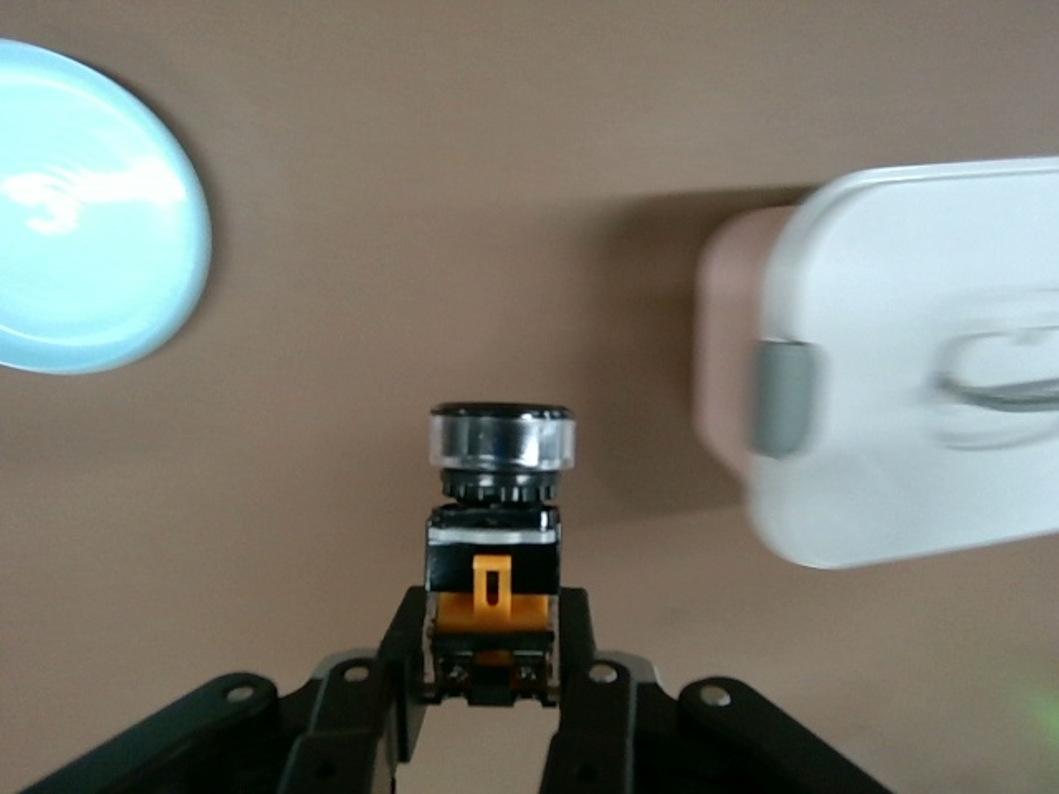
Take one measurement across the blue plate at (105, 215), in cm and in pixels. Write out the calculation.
True size ≈ 17.0 cm
Edges: (105, 76), (105, 368)
Size in the image = 368 - 76 = 292 px
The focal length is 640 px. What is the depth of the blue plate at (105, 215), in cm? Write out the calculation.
Distance from the camera = focal length × true size / size in the image = 640 × 17.0 / 292 = 37.3 cm
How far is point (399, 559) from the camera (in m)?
0.50
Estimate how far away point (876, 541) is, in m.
0.40
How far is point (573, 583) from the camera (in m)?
0.54
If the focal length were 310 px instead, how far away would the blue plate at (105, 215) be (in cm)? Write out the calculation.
Distance from the camera = focal length × true size / size in the image = 310 × 17.0 / 292 = 18.0 cm
